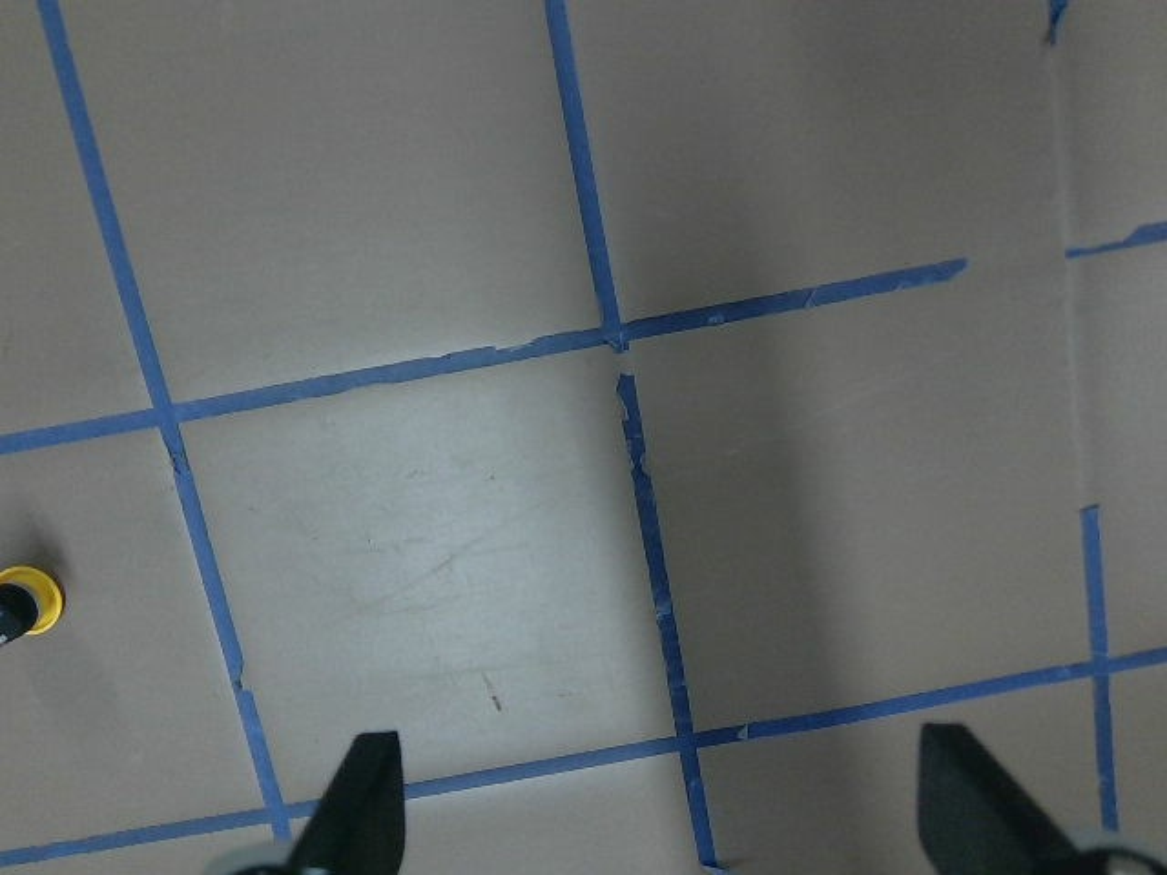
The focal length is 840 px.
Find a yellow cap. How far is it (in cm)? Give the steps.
Location: (50, 600)
Edges: (20, 567), (51, 625)
Size in the image = sqrt((51 - 20)^2 + (625 - 567)^2) = 66 px
True size: about 3.5 cm
Depth = focal length * true size / size in the image = 840 * 3.5 / 66 = 44.5 cm
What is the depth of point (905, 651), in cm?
48.3
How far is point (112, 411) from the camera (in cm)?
44.5
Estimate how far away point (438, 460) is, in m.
0.454
